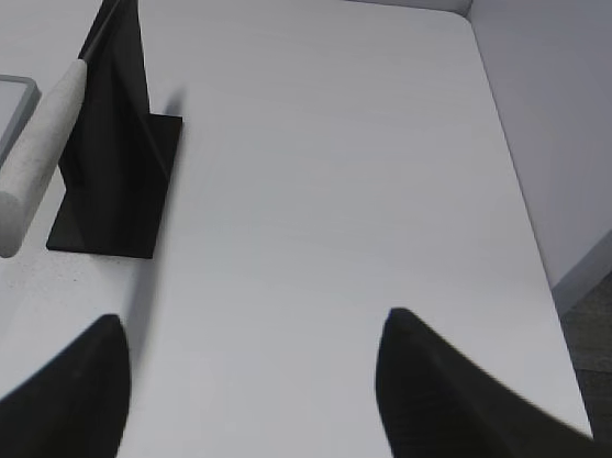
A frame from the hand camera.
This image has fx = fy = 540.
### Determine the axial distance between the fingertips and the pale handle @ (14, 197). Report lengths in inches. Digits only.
5.1

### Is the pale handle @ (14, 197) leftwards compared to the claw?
Yes.

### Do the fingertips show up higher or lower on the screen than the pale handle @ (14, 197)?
Lower.

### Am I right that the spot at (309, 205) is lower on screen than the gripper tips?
No.

